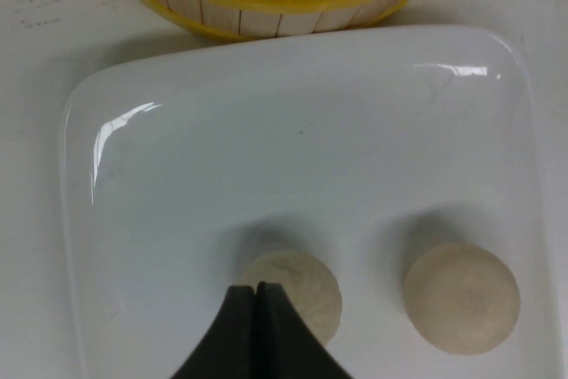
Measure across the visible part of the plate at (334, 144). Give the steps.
Real span: about 26.0 cm
Edge pixels: (64, 228), (540, 199)
Apparent span = sqrt((540 - 64)^2 + (228 - 199)^2) = 477 px
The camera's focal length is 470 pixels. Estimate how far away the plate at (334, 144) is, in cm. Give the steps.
Distance from the camera = focal length * real span / apparent span = 470 * 26.0 / 477 = 25.6 cm
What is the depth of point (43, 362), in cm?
25.7
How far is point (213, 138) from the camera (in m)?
0.255
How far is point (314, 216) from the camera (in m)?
0.257
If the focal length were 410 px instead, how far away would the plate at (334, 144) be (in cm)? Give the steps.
Distance from the camera = focal length * real span / apparent span = 410 * 26.0 / 477 = 22.3 cm
